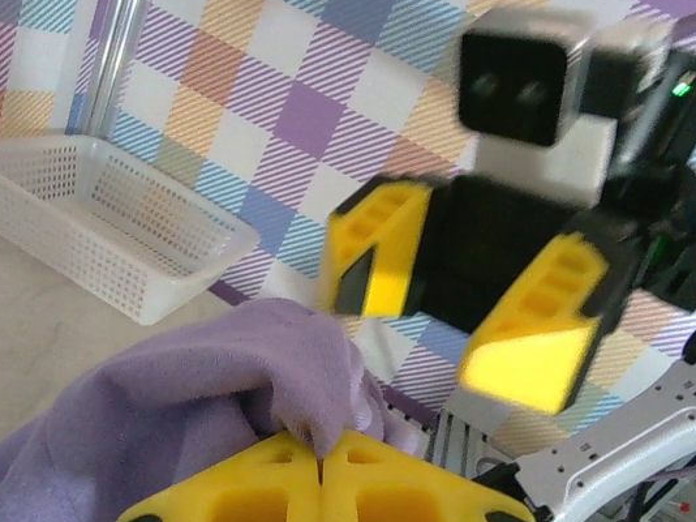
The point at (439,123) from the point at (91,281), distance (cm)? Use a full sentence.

The segment joining the point at (439,123) and the point at (91,281) has a length of 50.5 cm.

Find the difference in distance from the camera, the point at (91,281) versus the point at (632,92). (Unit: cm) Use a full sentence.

With the point at (632,92) set to zero depth, the point at (91,281) sits at 45.4 cm.

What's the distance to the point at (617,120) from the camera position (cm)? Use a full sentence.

The camera is separated from the point at (617,120) by 18.5 cm.

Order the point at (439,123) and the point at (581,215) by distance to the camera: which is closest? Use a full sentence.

The point at (439,123) and the point at (581,215) differ in depth, and the closer of them is the point at (581,215).

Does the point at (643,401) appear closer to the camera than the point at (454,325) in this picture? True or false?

false

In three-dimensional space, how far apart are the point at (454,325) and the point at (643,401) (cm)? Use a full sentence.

As the crow flies, the point at (454,325) to the point at (643,401) is 34.0 cm.

